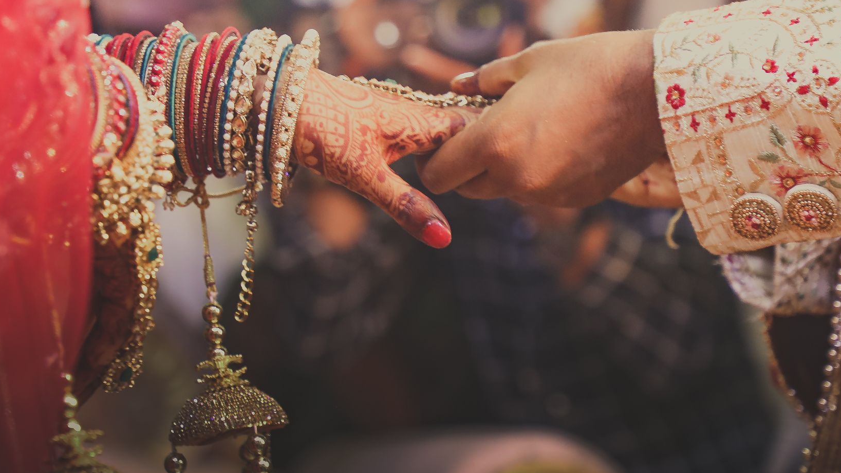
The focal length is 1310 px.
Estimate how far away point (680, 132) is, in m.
0.505
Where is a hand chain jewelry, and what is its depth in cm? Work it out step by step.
Pixel: (424, 95)
Edge pixels: (340, 78), (492, 105)
Span in pixels = √((492 - 340)² + (105 - 78)²) = 154 px
Physical span ≈ 7.1 cm
Depth = focal length × physical span / span in pixels = 1310 × 7.1 / 154 = 60.4 cm
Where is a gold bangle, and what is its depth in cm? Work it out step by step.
Pixel: (290, 114)
Edge pixels: (273, 203), (309, 30)
Span in pixels = √((309 - 273)² + (203 - 30)²) = 177 px
Physical span ≈ 7.1 cm
Depth = focal length × physical span / span in pixels = 1310 × 7.1 / 177 = 52.5 cm
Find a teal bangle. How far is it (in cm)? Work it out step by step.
Pixel: (227, 105)
Edge pixels: (217, 176), (239, 37)
Span in pixels = √((239 - 217)² + (176 - 37)²) = 141 px
Physical span ≈ 5.6 cm
Depth = focal length × physical span / span in pixels = 1310 × 5.6 / 141 = 52.0 cm
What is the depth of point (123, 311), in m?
0.494
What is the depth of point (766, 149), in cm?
49.6
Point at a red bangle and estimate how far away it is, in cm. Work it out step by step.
Pixel: (215, 101)
Edge pixels: (208, 173), (228, 26)
Span in pixels = √((228 - 208)² + (173 - 26)²) = 148 px
Physical span ≈ 5.9 cm
Depth = focal length × physical span / span in pixels = 1310 × 5.9 / 148 = 52.2 cm
